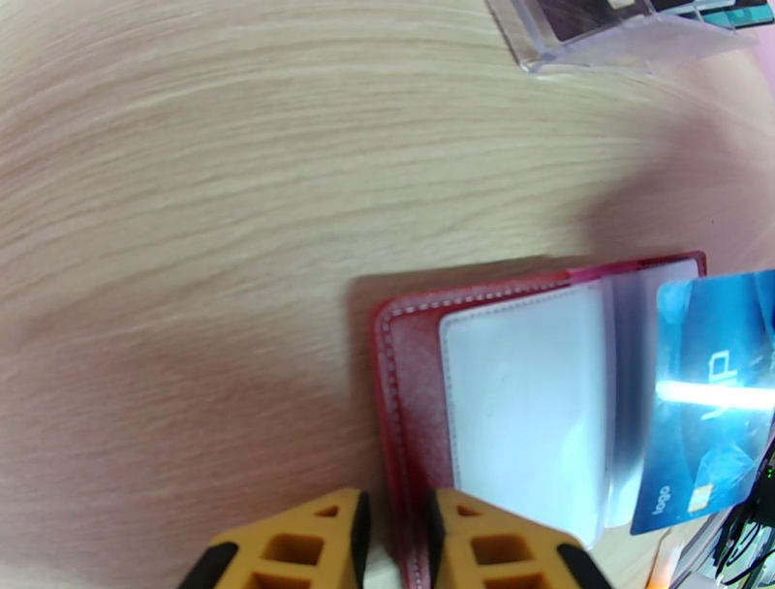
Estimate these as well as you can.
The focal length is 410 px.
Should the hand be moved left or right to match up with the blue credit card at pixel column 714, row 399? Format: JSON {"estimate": "right"}
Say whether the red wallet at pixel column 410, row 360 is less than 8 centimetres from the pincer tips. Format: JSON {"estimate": true}
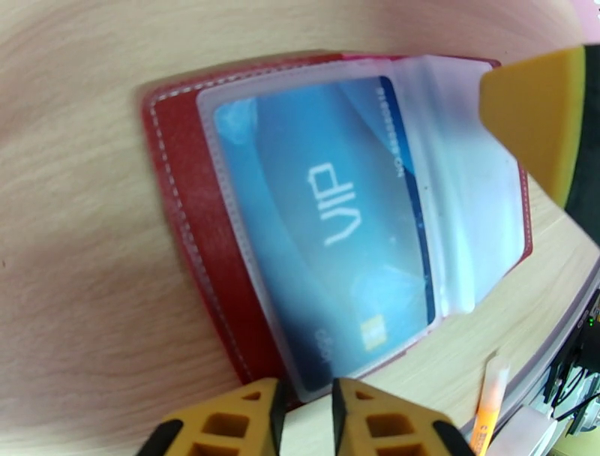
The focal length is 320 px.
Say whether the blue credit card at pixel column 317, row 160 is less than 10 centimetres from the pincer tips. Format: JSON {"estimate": true}
